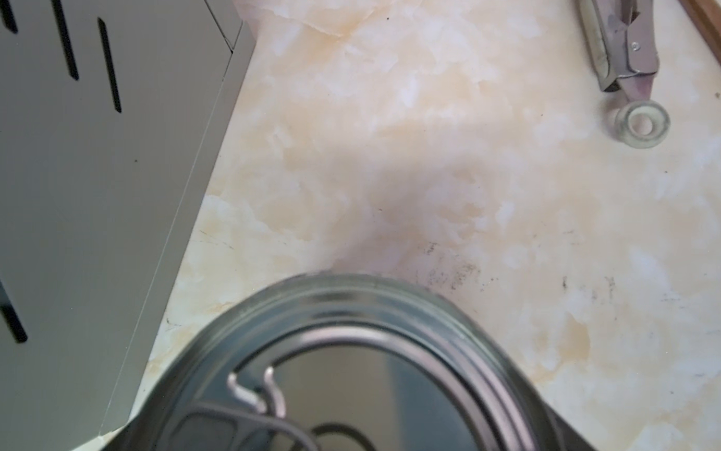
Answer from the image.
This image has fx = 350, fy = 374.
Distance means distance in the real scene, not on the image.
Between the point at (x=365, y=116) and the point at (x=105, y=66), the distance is 127 millimetres.
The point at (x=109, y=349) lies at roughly 147 millimetres from the camera.
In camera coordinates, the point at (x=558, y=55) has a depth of 208 millimetres.
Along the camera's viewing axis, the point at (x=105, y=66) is 111 millimetres out.
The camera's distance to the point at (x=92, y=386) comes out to 143 millimetres.
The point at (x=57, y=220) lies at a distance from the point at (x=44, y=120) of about 30 millimetres.
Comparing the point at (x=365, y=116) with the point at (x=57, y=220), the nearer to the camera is the point at (x=57, y=220).
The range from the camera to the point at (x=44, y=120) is 96 millimetres.
